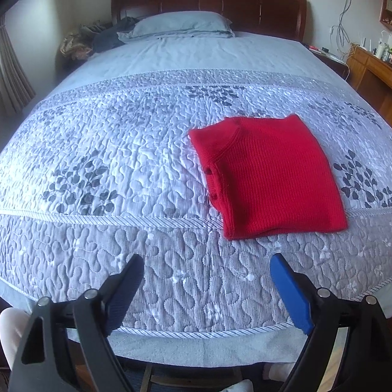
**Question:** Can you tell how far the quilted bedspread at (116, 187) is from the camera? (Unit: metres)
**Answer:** That's 0.310 m.

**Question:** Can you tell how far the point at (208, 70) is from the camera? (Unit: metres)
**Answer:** That's 0.605 m.

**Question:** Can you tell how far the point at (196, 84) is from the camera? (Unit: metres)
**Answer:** That's 0.537 m.

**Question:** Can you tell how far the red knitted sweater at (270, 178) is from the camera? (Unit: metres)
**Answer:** That's 0.267 m.

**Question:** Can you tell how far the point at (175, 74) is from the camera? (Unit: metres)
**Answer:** That's 0.592 m.

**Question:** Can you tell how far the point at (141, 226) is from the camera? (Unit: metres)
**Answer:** That's 0.263 m.

